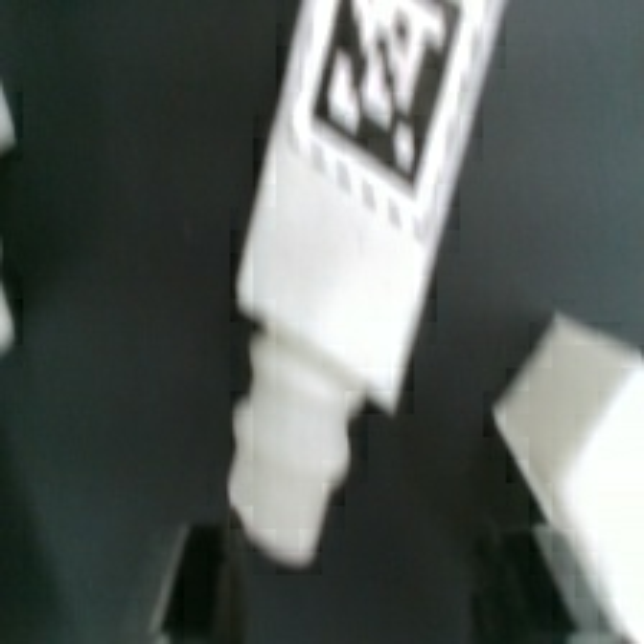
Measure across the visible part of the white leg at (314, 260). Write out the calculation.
True span ~ 3.2 cm
Edge pixels: (245, 242), (426, 291)
Apparent span = sqrt((426 - 245)**2 + (291 - 242)**2) = 188 px
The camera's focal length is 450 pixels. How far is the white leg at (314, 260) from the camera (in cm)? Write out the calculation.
Distance from the camera = focal length * true span / apparent span = 450 * 3.2 / 188 = 7.7 cm
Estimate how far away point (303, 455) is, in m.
0.088
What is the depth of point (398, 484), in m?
0.113
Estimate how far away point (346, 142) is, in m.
0.078
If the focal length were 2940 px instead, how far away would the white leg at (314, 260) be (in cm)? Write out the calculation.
Distance from the camera = focal length * true span / apparent span = 2940 * 3.2 / 188 = 50.0 cm
